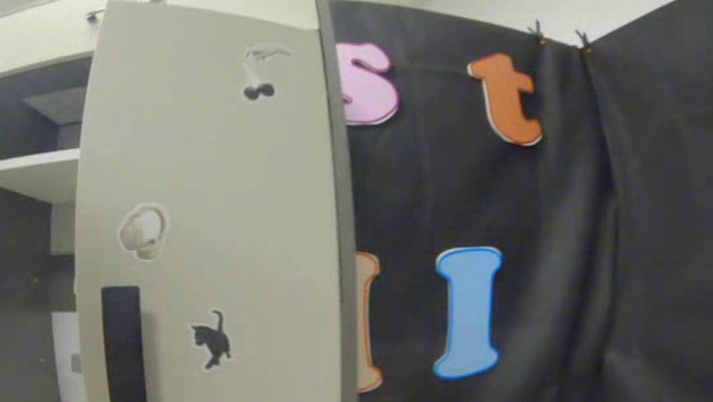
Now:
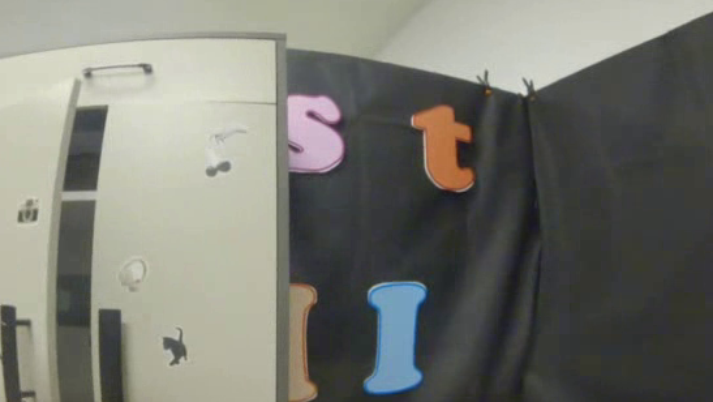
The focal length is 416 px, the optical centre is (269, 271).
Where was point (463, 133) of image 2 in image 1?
[524, 83]
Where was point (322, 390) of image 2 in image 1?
[387, 376]
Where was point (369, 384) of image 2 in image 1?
[440, 367]
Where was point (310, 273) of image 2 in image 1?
[372, 239]
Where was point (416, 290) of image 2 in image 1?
[490, 256]
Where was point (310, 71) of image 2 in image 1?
[352, 19]
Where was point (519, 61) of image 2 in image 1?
[569, 13]
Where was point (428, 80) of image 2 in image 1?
[478, 29]
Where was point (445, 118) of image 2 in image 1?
[503, 66]
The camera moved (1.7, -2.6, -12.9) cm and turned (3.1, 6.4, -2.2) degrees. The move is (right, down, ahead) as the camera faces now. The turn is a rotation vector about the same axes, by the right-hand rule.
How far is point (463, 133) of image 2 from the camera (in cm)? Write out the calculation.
Same point in image 1: (524, 83)
Lens distortion: too large to triangulate
Estimated depth: about 104.1 cm
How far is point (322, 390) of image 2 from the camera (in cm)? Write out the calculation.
Same point in image 1: (387, 376)
Lens distortion: too large to triangulate
Estimated depth: about 94.7 cm
